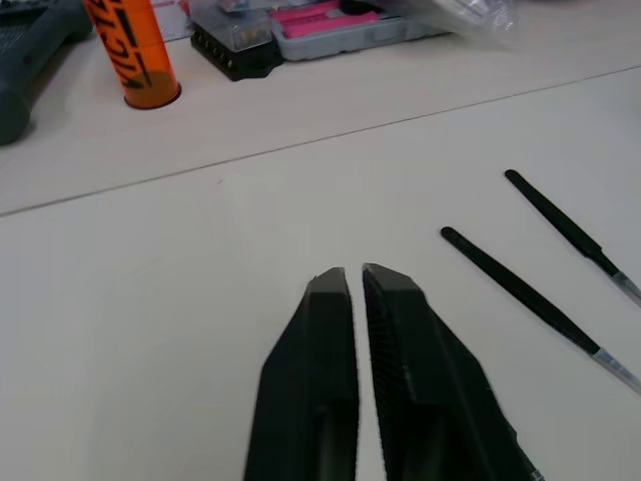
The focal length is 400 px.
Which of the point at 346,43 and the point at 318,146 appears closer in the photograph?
the point at 318,146

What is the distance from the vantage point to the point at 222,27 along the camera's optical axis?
33.8 cm

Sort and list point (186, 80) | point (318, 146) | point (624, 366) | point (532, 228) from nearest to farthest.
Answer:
point (624, 366) < point (532, 228) < point (318, 146) < point (186, 80)

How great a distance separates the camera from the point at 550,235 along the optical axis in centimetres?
21.5

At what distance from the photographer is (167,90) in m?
0.321

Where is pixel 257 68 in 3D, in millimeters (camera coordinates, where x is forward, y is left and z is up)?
(347, 55, 149)

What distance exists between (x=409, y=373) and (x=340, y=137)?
9.50 inches

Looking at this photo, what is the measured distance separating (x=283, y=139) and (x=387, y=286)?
0.732ft

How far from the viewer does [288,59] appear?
1.160 feet

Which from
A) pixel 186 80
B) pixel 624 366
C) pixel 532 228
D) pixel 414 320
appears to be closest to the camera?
pixel 414 320

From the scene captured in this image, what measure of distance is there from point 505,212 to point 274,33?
0.258m

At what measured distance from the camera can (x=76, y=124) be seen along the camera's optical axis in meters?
0.318

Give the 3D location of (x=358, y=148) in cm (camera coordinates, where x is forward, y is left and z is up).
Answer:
(27.4, -2.6, 6.2)

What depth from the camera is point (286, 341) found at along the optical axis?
0.071 m

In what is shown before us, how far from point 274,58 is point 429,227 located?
224mm

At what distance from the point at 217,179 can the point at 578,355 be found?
8.69 inches

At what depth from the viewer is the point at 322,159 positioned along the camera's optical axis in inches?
10.56

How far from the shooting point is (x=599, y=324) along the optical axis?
179 millimetres

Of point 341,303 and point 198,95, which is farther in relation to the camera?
point 198,95

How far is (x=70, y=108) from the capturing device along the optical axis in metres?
0.335

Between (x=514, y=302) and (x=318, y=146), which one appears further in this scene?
(x=318, y=146)

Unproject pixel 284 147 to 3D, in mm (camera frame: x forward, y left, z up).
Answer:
(282, 25, 65)

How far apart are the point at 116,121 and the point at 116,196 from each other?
9.6cm
